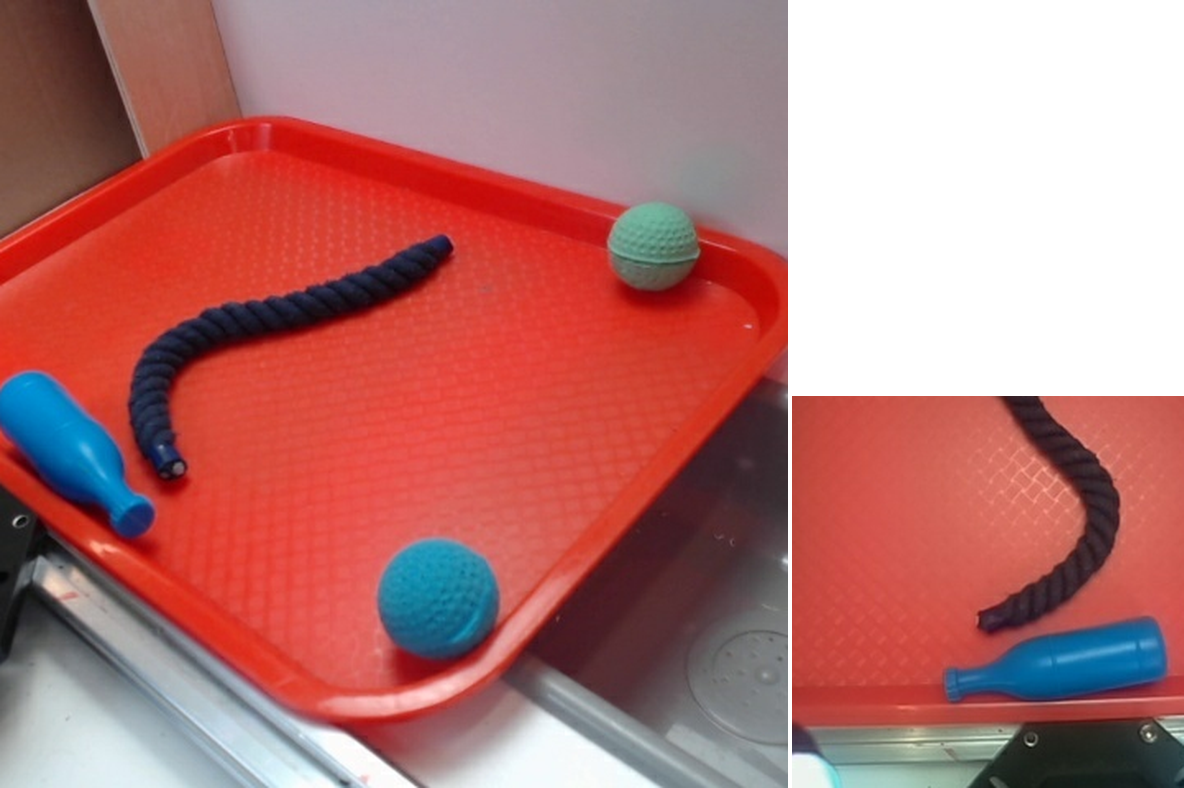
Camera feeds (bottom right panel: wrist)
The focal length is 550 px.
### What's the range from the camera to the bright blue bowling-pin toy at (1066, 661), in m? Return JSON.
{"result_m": 0.27}

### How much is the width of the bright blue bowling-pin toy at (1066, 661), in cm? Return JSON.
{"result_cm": 3}

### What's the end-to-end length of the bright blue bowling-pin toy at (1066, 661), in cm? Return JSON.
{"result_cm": 11}

